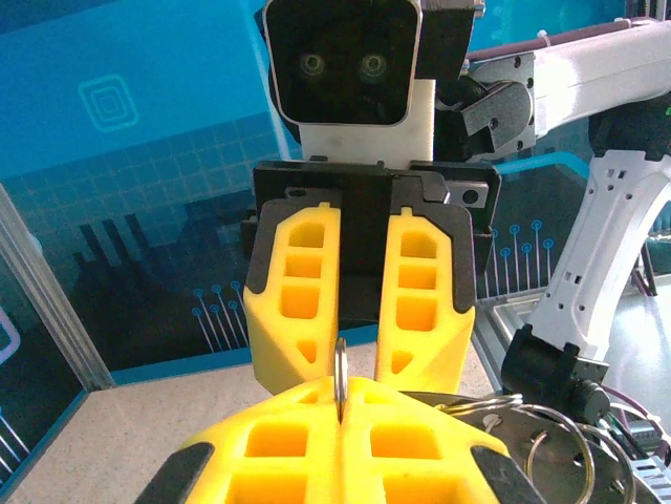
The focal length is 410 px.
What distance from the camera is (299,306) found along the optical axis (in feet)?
0.385

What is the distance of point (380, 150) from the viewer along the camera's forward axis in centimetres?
15.5

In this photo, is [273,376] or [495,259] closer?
[273,376]

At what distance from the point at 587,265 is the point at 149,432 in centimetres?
64.4

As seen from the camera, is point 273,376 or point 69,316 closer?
point 273,376

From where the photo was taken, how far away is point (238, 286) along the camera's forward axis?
0.745 meters

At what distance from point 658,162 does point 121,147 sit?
69.4 cm

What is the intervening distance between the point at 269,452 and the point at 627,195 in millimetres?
407

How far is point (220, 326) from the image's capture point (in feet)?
2.562

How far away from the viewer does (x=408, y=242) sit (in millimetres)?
128

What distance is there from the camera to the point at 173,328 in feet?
2.581

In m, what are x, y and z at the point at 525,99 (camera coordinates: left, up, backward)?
(-0.112, 0.090, -0.239)

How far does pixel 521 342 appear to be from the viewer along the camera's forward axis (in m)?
0.413

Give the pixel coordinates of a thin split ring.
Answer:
(341, 370)

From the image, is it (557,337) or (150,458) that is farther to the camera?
(150,458)

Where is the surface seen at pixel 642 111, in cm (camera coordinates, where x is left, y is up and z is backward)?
(-26.6, 12.1, -35.0)

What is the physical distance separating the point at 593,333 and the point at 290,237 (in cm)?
36.1

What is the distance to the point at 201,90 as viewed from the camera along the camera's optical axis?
1.994ft
